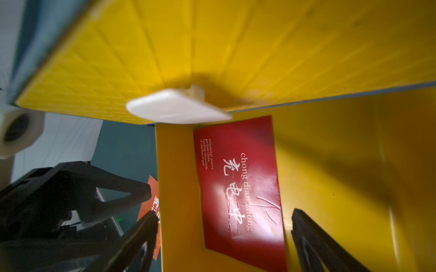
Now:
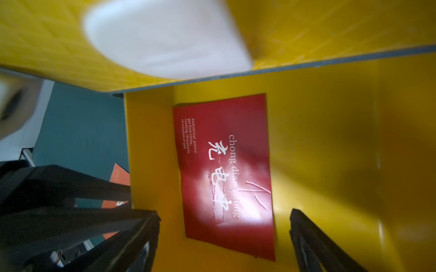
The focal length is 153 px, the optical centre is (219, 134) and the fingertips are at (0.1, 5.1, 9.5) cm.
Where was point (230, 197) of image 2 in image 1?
[244, 211]
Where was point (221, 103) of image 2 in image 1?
[231, 124]
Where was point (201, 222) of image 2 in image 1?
[218, 234]
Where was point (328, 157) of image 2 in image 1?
[333, 173]
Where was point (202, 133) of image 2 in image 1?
[218, 151]
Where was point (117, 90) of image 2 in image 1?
[149, 123]
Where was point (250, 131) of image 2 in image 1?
[257, 148]
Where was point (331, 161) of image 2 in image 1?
[337, 180]
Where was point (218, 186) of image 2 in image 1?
[232, 200]
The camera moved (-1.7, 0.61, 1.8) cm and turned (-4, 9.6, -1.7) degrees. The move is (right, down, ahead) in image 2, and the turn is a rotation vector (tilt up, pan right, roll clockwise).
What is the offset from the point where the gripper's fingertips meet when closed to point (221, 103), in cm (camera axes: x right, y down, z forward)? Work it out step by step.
Same point in image 1: (231, 124)
Lens distortion: small, but non-square pixels can throw off triangulation
Estimated depth ≈ 14.5 cm
Right of the camera = (x - centre x) × depth / focal length = (221 - 219) × 14.5 / 153 = 0.2 cm
Down from the camera = (y - centre y) × depth / focal length = (103 - 134) × 14.5 / 153 = -2.9 cm
From the fingertips = (right, down, depth) - fingertips = (0.2, -2.9, 14.5) - (0.1, 5.1, 9.5) = (0.1, -8.0, 5.0) cm
If I closed now, would that point be between the fingertips? no
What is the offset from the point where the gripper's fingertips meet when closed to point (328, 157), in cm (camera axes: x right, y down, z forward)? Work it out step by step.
Same point in image 1: (333, 173)
Lens distortion: small
With the camera's turn undone = (333, 173) rotated by (4, -9.6, 1.7) degrees = (295, 161)
Shift in x = 295 - 328 = -33 px
Pixels from centre = 295 - 219 = 76 px
Depth = (focal length × move right - pixels from centre × move ahead) / shift = (153 × (-1.7) - 76 × 1.8) / (-33) = (-260.1 - 136.8) / (-33) = -396.9 / (-33) = 12.0 cm
Right of the camera = (x - centre x) × depth / focal length = (328 - 219) × 12.0 / 153 = 8.5 cm
Down from the camera = (y - centre y) × depth / focal length = (157 - 134) × 12.0 / 153 = 1.8 cm
From the fingertips = (right, down, depth) - fingertips = (8.5, 1.8, 12.0) - (0.1, 5.1, 9.5) = (8.4, -3.3, 2.5) cm
If I closed now, would that point be between the fingertips? no
